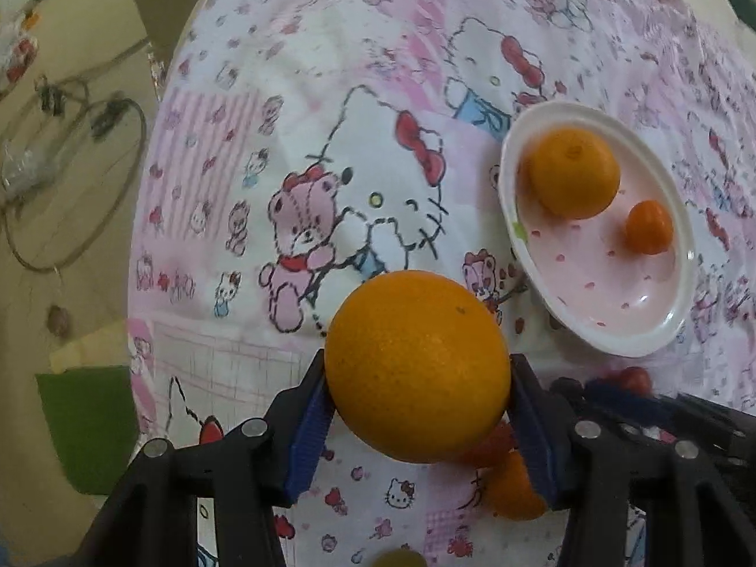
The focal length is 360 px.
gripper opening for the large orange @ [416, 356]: 52 millimetres.
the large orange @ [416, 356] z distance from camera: 87 millimetres.
